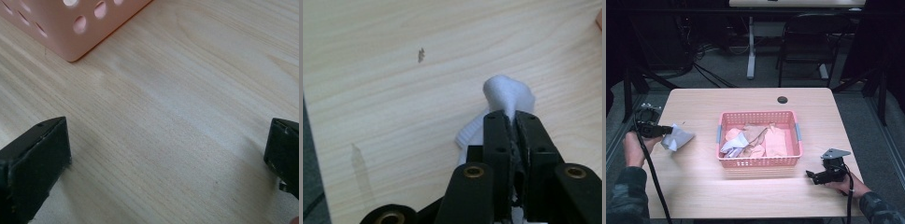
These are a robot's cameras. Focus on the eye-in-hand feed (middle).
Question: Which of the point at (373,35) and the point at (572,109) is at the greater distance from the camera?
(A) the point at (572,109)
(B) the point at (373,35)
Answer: (B) the point at (373,35)

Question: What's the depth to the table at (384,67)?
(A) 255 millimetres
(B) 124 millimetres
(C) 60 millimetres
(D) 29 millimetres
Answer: (A) 255 millimetres

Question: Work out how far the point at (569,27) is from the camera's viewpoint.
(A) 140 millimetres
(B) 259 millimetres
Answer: (B) 259 millimetres

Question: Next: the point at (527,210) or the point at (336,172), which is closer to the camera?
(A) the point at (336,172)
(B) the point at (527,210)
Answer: (B) the point at (527,210)

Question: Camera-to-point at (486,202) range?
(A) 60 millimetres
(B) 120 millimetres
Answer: (A) 60 millimetres

